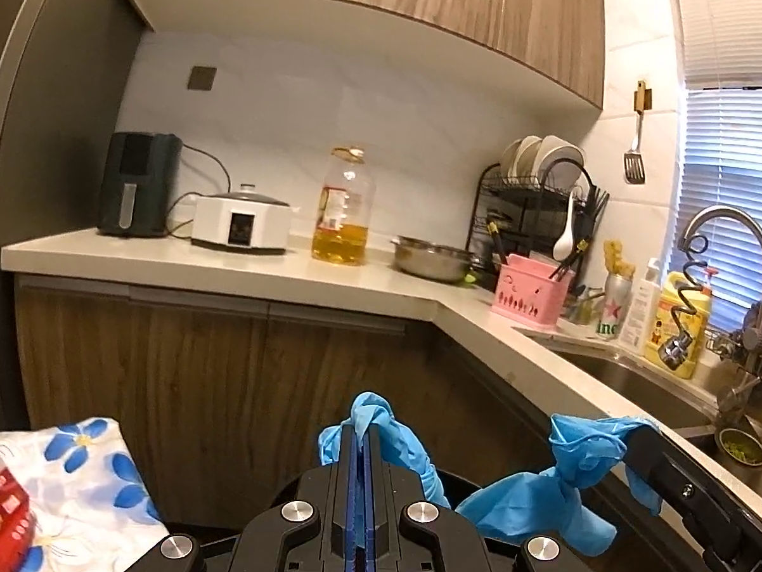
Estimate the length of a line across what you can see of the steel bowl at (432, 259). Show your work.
Actual size ≈ 23.9 cm
Edges: (394, 252), (469, 270)
Apparent size = √((469 - 394)² + (270 - 252)²) = 77 px
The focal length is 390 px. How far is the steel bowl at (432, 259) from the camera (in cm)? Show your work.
Distance from the camera = focal length · actual size / apparent size = 390 · 23.9 / 77 = 121.1 cm
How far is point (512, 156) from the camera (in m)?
1.07
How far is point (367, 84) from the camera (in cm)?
111.8
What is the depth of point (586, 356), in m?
0.76
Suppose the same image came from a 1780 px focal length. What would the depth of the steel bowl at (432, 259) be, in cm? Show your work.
Distance from the camera = focal length · actual size / apparent size = 1780 · 23.9 / 77 = 552.5 cm
